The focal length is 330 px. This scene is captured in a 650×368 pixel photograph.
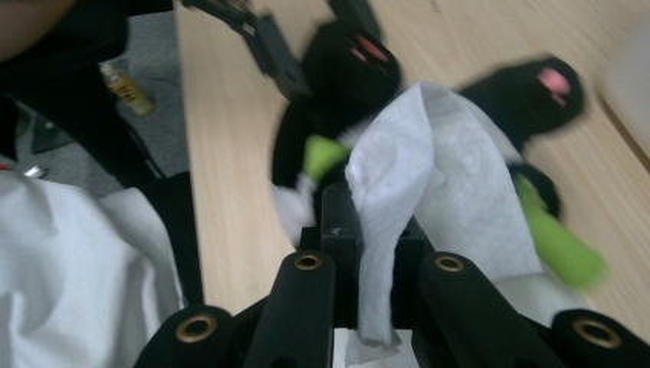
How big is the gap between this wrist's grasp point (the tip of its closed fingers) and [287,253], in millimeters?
140

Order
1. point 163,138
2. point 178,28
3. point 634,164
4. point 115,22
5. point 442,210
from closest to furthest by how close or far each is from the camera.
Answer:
point 442,210 → point 634,164 → point 115,22 → point 178,28 → point 163,138

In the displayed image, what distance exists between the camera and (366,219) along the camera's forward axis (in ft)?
0.283

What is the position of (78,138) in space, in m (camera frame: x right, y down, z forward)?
(-0.323, -0.061, 0.435)

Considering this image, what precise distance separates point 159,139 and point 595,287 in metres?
1.189

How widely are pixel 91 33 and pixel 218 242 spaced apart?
249mm

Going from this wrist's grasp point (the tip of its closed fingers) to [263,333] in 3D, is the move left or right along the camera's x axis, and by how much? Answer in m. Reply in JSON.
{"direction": "left", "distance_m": 0.019}

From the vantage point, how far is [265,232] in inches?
9.85

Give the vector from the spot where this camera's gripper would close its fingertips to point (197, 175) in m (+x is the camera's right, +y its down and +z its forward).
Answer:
(-0.115, -0.016, 0.165)

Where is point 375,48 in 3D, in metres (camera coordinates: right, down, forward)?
(0.021, -0.058, 0.140)

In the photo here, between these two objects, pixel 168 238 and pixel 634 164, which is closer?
pixel 634 164

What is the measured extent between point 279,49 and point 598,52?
29.6 cm

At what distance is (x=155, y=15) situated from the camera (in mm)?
1402

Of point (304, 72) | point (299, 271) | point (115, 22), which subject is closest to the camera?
point (299, 271)

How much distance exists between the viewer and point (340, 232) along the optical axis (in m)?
0.079

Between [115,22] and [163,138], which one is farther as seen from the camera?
[163,138]

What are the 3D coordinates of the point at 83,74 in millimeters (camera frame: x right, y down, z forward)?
(-259, -119, 356)

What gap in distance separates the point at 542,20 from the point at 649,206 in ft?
0.608

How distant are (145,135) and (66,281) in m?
0.977

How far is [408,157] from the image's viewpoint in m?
0.085

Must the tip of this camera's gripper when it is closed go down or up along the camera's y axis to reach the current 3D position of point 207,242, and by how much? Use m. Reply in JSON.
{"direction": "down", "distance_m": 0.035}

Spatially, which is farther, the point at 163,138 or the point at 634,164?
the point at 163,138

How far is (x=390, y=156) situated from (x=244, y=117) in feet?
0.764

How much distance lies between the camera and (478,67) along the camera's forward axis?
0.954ft

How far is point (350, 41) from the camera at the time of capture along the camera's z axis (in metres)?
0.136

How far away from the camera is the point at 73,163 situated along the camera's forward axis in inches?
43.73

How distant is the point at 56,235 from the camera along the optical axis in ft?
1.001
